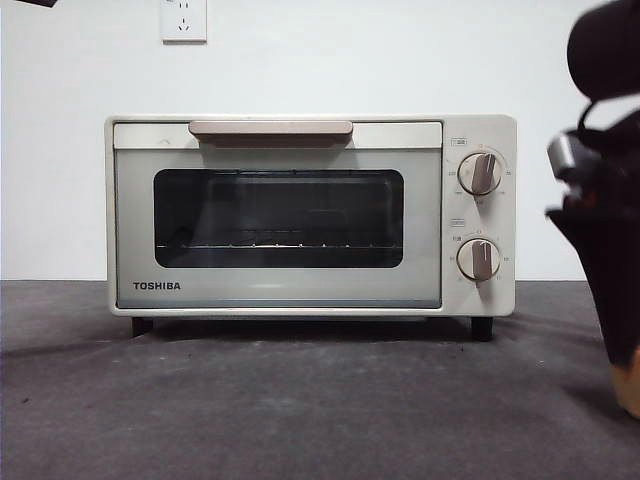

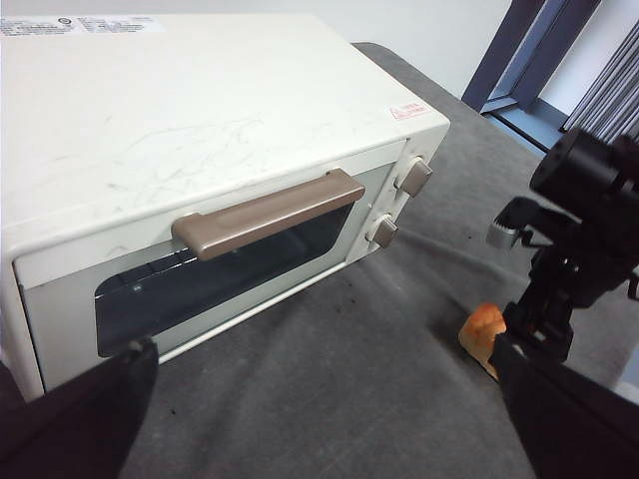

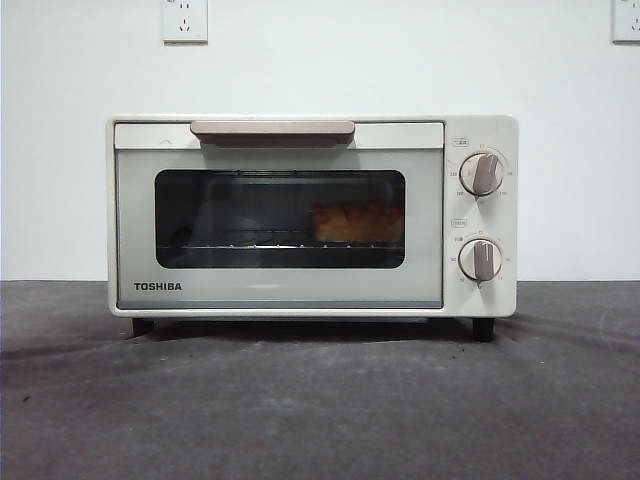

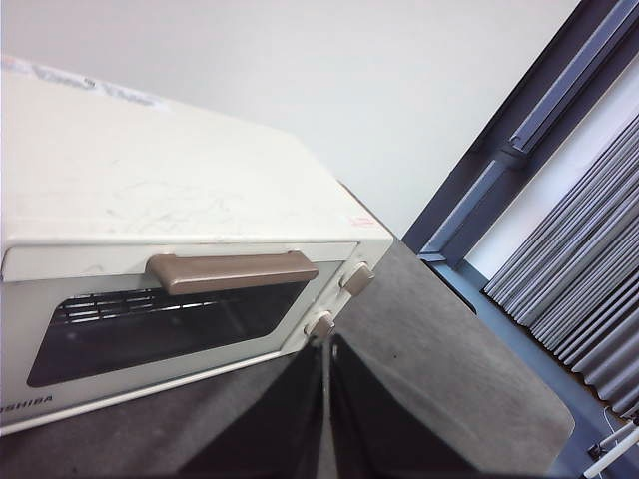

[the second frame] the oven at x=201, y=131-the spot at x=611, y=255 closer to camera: oven at x=201, y=131
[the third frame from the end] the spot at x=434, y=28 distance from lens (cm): 129.7
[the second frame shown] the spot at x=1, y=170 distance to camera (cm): 21.7
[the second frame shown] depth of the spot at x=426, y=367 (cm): 47.5
